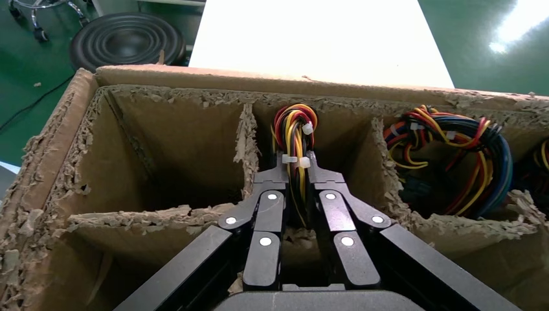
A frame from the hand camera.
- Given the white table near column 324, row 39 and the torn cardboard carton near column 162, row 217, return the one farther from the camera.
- The white table.
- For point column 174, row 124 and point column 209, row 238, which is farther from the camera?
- Point column 174, row 124.
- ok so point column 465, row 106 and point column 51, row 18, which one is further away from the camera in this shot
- Point column 51, row 18.
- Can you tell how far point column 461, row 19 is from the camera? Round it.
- 209 centimeters.
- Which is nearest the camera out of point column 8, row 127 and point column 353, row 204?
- Point column 353, row 204.
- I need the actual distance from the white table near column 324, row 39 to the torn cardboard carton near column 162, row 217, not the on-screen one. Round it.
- 66 centimeters.
